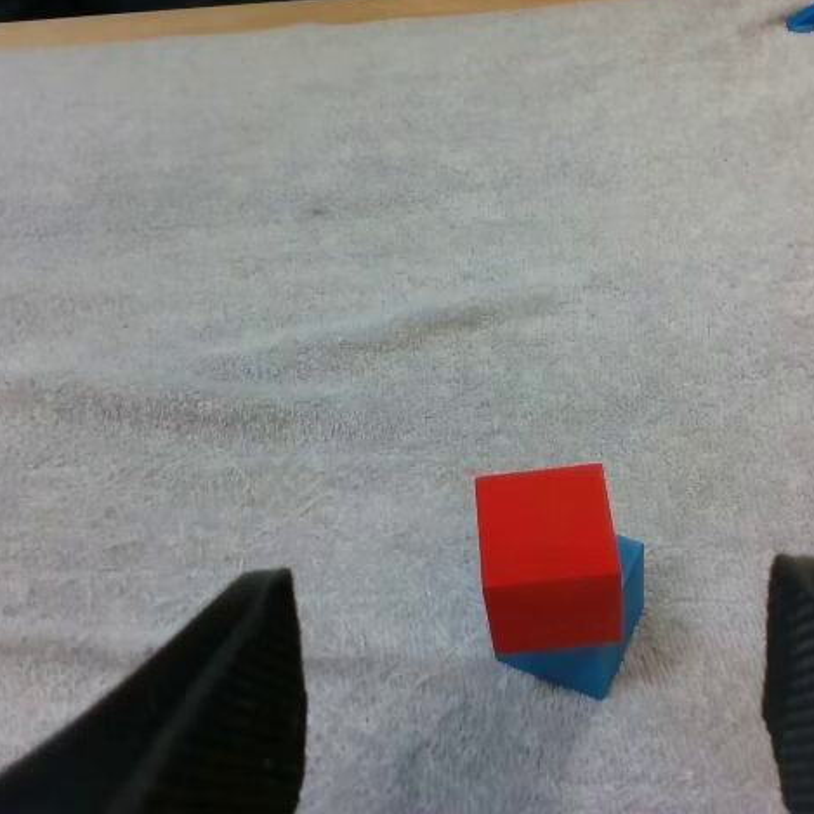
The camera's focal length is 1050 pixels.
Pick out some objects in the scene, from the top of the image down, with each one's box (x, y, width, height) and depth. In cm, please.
1. red cube: [476, 463, 147, 191]; 29.8 cm
2. blue cube: [496, 536, 148, 163]; 33.3 cm

